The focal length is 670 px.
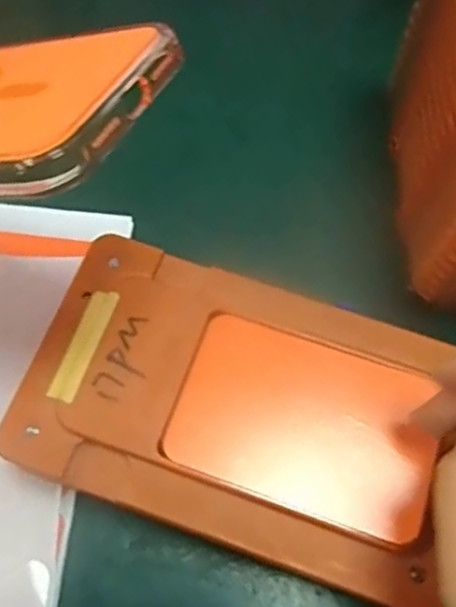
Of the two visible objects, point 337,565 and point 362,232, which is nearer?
point 337,565

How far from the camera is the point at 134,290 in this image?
31.6 centimetres

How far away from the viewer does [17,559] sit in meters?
0.34

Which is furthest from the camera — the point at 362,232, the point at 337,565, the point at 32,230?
the point at 362,232

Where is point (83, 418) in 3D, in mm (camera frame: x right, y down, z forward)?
(-62, 49, 293)

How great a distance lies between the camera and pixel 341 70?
0.54 metres

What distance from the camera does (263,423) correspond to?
294 mm

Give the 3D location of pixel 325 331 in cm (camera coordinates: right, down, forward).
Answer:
(4.5, 1.3, 31.0)

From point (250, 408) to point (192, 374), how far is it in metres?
0.03

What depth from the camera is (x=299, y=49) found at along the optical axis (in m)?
0.54

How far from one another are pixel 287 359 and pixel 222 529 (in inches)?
3.02

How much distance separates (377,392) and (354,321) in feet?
0.12

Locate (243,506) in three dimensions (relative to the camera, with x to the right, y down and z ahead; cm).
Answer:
(0.7, 8.5, 28.6)

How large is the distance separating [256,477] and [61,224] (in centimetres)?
20.1

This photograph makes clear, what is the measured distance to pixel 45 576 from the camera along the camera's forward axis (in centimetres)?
33.5

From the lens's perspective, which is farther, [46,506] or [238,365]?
[46,506]

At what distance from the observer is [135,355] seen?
30.1 centimetres

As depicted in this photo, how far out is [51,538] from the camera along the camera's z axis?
339 millimetres

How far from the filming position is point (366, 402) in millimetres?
294

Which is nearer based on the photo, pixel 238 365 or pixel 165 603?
pixel 238 365

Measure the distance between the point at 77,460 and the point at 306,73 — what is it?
384 millimetres

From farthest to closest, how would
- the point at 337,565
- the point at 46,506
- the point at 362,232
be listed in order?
the point at 362,232
the point at 46,506
the point at 337,565

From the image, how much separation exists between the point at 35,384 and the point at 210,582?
0.13 meters
